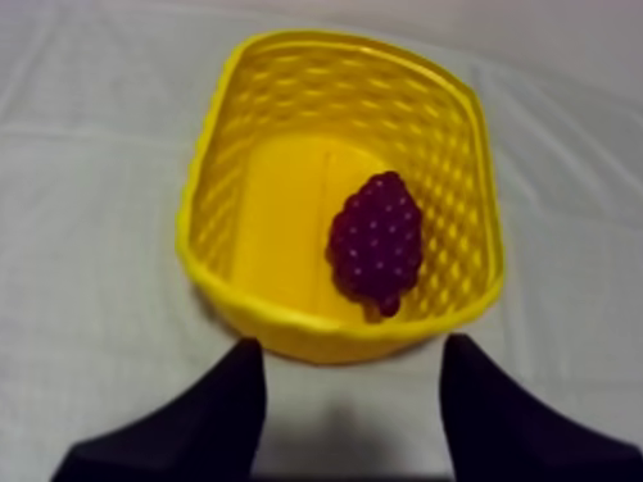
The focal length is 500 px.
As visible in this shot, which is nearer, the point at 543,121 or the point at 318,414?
the point at 318,414

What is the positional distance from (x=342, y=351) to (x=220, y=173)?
13.8cm

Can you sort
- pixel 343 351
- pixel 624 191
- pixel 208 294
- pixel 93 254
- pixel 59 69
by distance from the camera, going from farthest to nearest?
1. pixel 624 191
2. pixel 59 69
3. pixel 93 254
4. pixel 343 351
5. pixel 208 294

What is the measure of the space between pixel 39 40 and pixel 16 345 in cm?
31.2

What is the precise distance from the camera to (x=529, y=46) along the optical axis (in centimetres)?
51.1

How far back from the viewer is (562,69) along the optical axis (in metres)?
0.53

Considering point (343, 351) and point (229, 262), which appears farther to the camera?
point (229, 262)

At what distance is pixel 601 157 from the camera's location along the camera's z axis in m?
0.48

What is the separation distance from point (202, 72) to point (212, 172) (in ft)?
0.60

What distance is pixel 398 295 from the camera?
1.085ft

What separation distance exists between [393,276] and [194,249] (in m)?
0.14

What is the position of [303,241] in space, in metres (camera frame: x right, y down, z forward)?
(-0.013, 0.000, 0.367)

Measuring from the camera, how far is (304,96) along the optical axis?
1.235ft

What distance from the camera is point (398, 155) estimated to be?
0.40 metres

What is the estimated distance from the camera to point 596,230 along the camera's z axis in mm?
431

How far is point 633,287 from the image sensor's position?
40.7cm

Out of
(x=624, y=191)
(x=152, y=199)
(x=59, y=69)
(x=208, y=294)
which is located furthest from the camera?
(x=624, y=191)

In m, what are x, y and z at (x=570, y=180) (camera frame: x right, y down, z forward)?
(0.248, -0.062, 0.454)

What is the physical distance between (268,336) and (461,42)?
1.356ft

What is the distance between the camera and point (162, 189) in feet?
1.21

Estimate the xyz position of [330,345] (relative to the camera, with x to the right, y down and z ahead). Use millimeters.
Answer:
(4, 55, 258)

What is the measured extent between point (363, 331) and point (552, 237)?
0.27m

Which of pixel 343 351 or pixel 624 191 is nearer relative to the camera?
pixel 343 351
